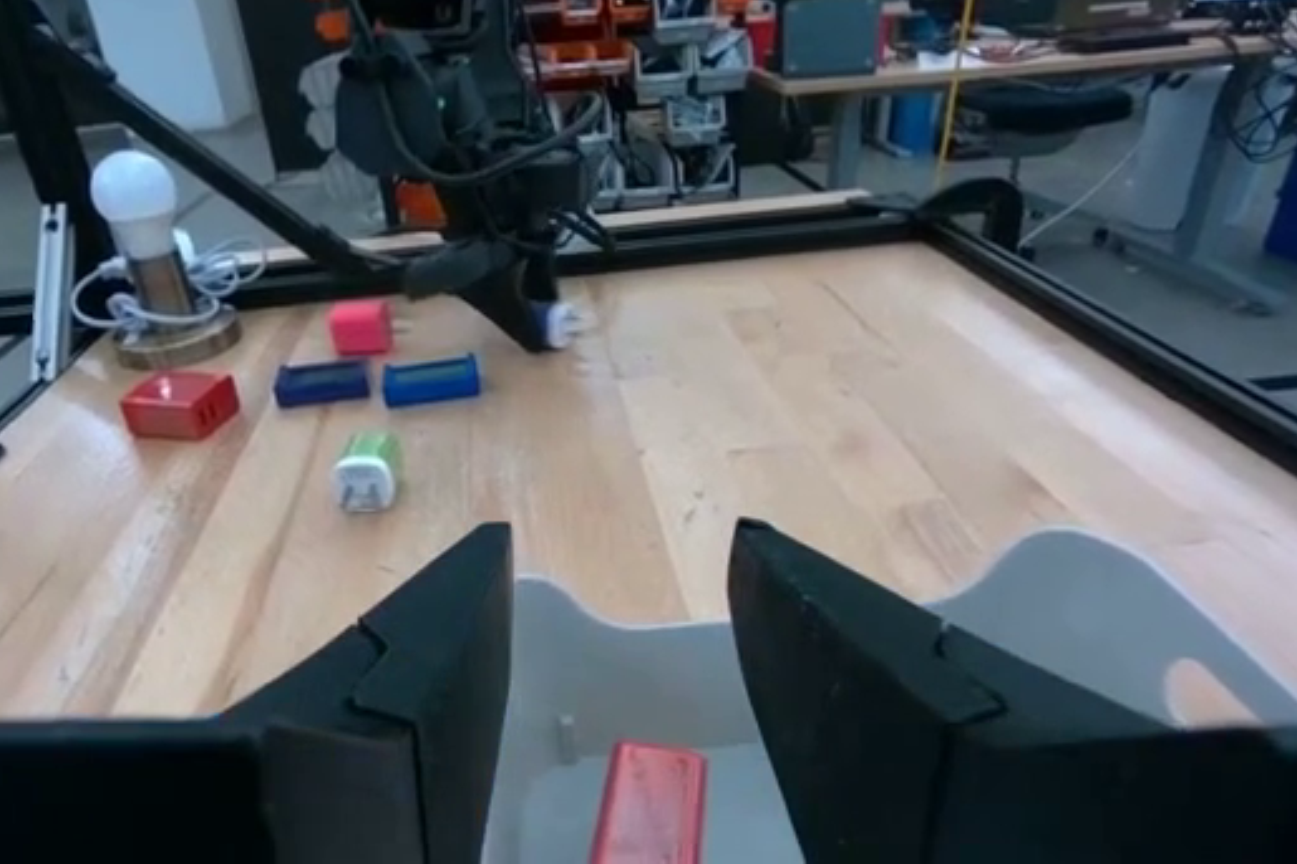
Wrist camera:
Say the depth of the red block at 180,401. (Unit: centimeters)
Close to 50.5 centimeters.

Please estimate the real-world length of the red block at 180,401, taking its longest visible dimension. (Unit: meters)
It comes to about 0.069 meters.

